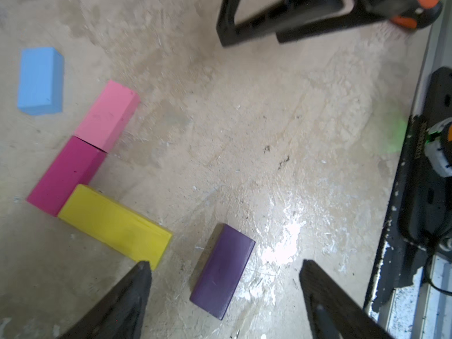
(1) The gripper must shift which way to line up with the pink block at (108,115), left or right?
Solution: Left.
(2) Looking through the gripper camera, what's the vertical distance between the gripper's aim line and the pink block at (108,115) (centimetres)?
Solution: Up: 4.3 centimeters.
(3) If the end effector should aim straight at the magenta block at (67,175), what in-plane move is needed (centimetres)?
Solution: Left: 13.6 centimeters; up: 0.5 centimeters.
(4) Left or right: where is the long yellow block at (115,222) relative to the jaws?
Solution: Left.
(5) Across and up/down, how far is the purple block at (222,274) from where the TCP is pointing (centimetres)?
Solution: Left: 0.6 centimeters; down: 5.7 centimeters.
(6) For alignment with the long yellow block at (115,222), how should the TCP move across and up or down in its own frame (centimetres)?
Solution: Left: 9.3 centimeters; down: 2.5 centimeters.
